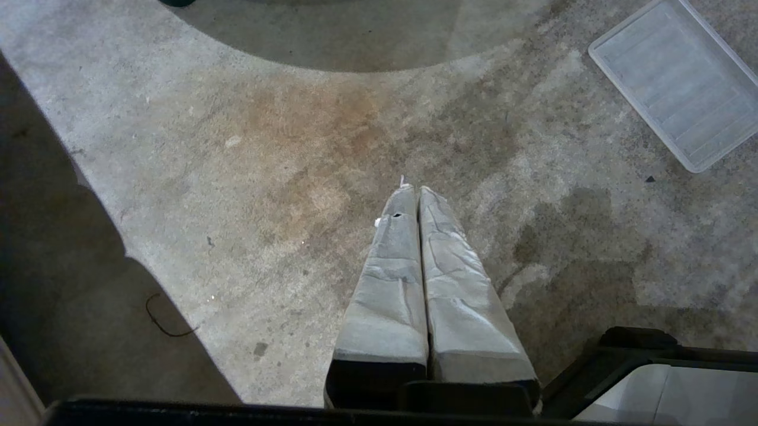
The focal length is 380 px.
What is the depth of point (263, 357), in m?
0.584
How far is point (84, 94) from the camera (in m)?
0.652
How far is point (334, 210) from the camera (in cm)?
60.9
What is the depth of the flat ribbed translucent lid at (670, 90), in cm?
62.9
